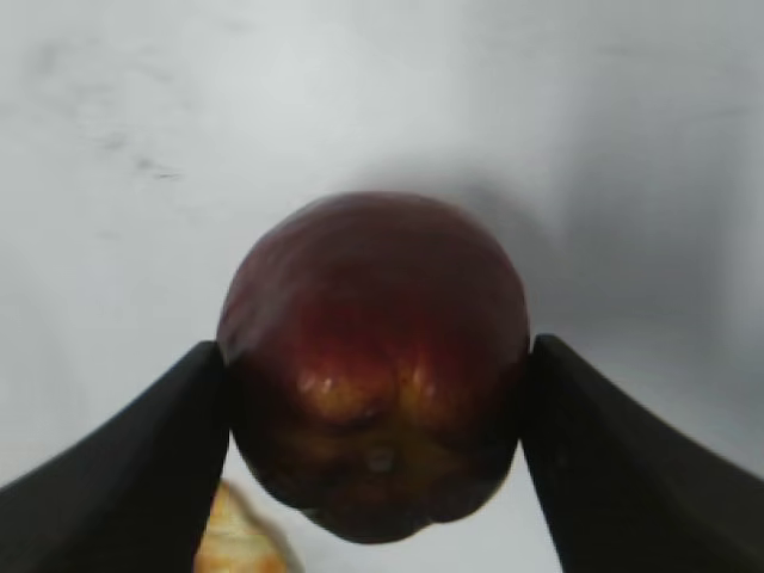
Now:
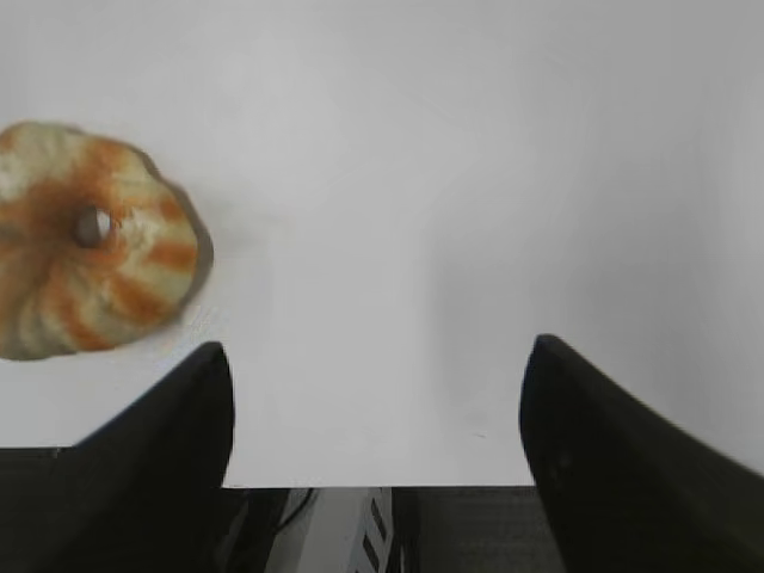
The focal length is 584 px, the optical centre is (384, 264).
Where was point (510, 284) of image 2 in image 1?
out of view
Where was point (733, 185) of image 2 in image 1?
out of view
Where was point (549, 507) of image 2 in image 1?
on the gripper
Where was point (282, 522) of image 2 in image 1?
out of view
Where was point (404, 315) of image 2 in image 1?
out of view
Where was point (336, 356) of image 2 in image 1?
out of view
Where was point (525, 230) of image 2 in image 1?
out of view
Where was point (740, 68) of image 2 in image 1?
out of view
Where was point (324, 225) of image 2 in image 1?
out of view
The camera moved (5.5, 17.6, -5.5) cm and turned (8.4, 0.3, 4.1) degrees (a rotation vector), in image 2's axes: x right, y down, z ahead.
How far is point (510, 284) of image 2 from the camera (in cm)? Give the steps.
Match in image 1: out of view, so can't triangulate
Depth by eye ≈ 27.2 cm
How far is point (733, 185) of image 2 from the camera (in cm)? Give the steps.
Match in image 1: out of view, so can't triangulate
Depth by eye ≈ 25.9 cm
